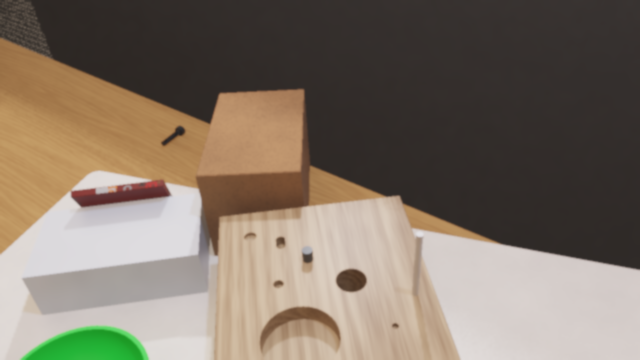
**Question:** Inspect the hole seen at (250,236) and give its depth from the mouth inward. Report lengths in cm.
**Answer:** 0.3

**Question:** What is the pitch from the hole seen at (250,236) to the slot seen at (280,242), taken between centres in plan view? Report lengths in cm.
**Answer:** 2.4

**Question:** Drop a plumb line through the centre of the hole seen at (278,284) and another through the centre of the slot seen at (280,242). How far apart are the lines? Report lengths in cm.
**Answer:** 3.9

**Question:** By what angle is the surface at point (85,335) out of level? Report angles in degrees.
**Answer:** 83

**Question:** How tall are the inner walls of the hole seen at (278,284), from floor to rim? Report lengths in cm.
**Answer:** 0.5

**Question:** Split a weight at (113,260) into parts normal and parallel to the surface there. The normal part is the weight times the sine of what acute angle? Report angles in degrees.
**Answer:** 88

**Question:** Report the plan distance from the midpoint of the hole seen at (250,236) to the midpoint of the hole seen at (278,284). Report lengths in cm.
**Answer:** 5.2

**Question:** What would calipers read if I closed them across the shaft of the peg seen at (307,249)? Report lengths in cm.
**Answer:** 0.8

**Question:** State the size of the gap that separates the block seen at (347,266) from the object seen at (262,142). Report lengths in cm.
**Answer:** 1.1

